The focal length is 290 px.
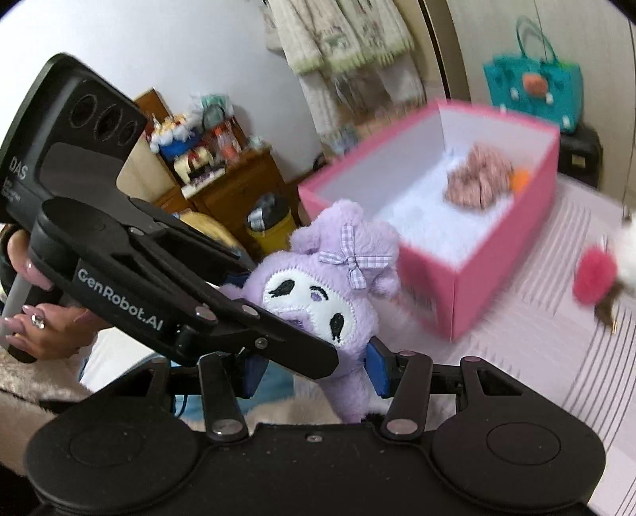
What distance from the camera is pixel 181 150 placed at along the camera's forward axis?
47.55 inches

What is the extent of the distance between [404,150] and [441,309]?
0.855 feet

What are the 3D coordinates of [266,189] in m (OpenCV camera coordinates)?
(-0.219, -0.398, 1.339)

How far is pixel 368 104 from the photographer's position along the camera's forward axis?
145.2cm

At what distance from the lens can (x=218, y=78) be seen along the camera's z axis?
1239 millimetres

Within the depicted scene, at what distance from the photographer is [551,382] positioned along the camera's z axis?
0.183 metres

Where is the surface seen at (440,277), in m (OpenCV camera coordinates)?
(0.088, 0.002, 0.193)

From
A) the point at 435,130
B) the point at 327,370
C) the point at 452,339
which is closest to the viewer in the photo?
the point at 327,370

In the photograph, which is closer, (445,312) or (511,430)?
(511,430)

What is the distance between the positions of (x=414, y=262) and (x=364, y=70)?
1.483 metres

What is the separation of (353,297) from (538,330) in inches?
8.49

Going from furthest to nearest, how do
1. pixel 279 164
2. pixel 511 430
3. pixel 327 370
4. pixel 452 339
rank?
pixel 279 164 → pixel 452 339 → pixel 327 370 → pixel 511 430

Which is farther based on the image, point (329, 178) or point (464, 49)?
point (464, 49)

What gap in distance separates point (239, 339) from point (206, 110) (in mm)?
1483

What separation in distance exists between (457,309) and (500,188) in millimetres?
222

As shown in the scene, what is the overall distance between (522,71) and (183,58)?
146.1 cm

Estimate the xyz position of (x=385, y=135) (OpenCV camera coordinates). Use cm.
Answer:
(9.5, -18.3, 35.2)

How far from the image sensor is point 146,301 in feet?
0.280

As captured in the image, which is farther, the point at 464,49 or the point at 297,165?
the point at 297,165

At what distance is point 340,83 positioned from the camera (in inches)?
56.68

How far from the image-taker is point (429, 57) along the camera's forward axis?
0.976 meters

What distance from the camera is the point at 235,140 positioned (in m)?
1.279

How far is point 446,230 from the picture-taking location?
341mm
